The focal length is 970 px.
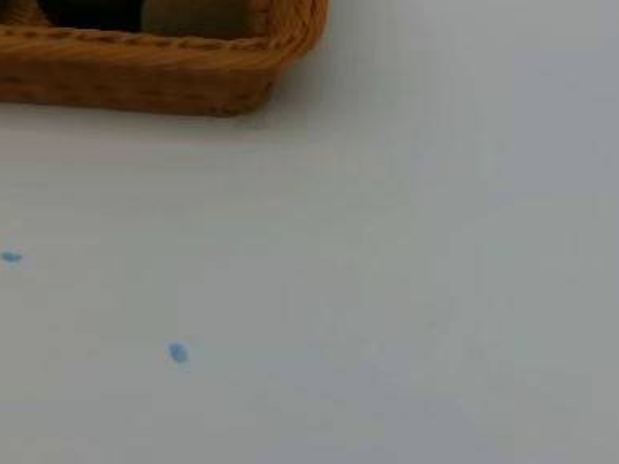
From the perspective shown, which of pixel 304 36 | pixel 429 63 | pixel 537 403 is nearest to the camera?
pixel 537 403

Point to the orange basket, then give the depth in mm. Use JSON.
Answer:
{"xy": [81, 71], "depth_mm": 544}

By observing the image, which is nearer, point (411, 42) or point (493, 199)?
point (493, 199)

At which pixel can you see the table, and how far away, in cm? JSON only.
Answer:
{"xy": [437, 248], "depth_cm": 52.8}

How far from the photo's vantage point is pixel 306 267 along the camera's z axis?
51.3cm

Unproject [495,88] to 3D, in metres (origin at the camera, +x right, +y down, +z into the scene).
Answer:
(0.119, -0.092, 0.627)

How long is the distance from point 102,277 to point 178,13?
0.16m

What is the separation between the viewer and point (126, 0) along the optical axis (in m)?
0.57

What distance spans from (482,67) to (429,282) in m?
0.20

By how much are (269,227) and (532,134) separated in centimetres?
18.0

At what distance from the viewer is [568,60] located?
0.65 meters

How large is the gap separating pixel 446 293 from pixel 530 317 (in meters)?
0.04

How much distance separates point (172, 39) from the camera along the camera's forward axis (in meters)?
0.52

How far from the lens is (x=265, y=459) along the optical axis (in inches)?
17.07

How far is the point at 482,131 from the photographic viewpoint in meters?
0.60

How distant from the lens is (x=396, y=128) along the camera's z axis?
1.951 ft

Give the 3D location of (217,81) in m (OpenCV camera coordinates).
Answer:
(-0.052, -0.085, 0.549)

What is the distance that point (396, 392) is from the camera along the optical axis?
0.46 metres
